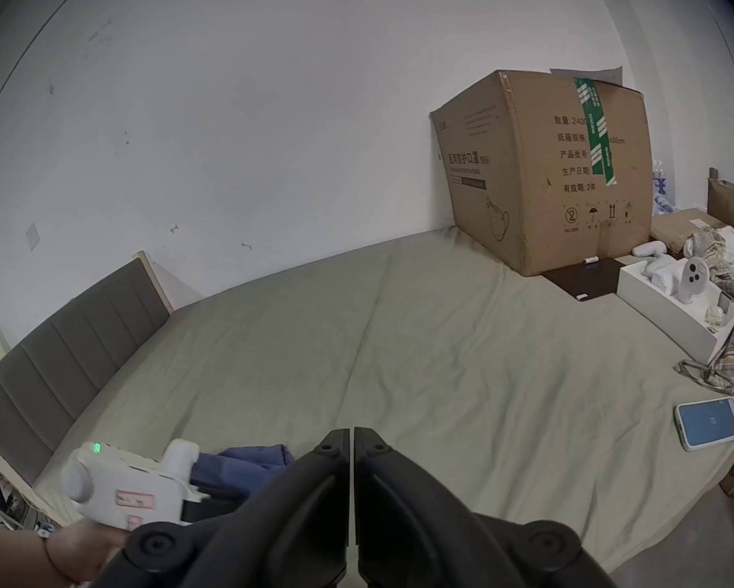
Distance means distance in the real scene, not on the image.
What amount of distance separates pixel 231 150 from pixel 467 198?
0.97 meters

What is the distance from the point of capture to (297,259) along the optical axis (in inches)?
48.11

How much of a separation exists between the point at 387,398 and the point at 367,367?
0.289ft

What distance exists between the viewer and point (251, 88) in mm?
888

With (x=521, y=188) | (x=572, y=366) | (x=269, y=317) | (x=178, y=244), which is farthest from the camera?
(x=178, y=244)

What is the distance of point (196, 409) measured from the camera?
47.6 centimetres

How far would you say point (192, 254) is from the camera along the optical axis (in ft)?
3.84

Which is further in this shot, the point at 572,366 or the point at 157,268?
the point at 157,268

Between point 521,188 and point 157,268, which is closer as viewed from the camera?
point 521,188

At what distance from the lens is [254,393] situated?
0.49 meters

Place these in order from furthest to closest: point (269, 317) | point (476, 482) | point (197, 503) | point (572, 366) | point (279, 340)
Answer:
point (269, 317), point (279, 340), point (572, 366), point (476, 482), point (197, 503)

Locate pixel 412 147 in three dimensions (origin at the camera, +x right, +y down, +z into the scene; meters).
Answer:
(0.195, -0.605, 1.044)

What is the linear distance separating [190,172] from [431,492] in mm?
1389

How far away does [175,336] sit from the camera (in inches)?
35.17

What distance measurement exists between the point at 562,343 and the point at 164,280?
1.64 metres

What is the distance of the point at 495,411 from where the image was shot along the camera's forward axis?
0.33m

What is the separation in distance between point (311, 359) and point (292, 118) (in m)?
0.97

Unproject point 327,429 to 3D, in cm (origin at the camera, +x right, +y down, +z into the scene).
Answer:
(-5.8, 20.0, 37.3)

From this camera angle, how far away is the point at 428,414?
14.11 inches

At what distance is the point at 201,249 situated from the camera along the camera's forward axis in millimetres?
1166

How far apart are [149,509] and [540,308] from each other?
67.8 cm

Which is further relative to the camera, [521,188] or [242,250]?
[242,250]

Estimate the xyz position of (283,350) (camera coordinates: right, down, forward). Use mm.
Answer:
(-191, 127, 602)
